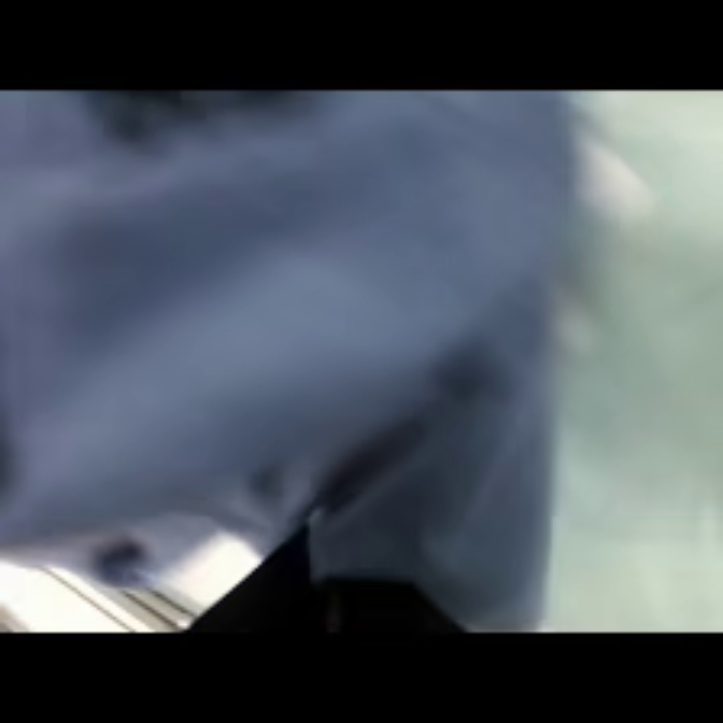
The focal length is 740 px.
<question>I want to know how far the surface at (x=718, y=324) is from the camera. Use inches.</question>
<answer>I'd estimate 5.0 in.</answer>
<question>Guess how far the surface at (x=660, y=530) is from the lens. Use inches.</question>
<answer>Around 6.0 in.</answer>
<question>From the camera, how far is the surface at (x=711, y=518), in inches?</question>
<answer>Maybe 5.6 in.</answer>
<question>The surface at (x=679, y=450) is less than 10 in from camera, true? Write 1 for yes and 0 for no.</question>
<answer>1</answer>
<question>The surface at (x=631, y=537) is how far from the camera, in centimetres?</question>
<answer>It's roughly 15.7 cm from the lens.</answer>
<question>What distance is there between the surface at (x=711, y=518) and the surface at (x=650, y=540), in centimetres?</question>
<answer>Best guess: 1.5 cm.</answer>
